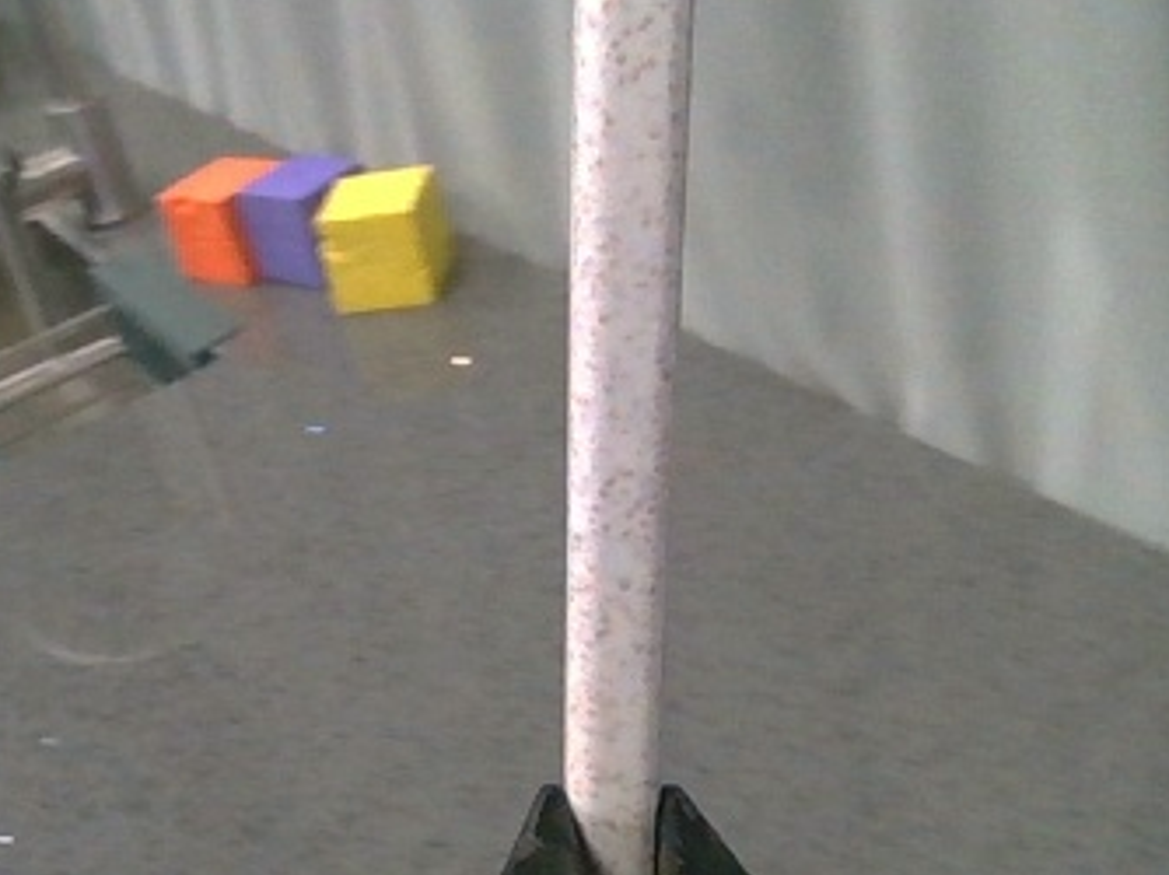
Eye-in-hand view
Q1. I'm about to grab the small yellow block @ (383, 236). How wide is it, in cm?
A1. 6.9 cm

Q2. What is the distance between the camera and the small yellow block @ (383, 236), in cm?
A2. 77.7 cm

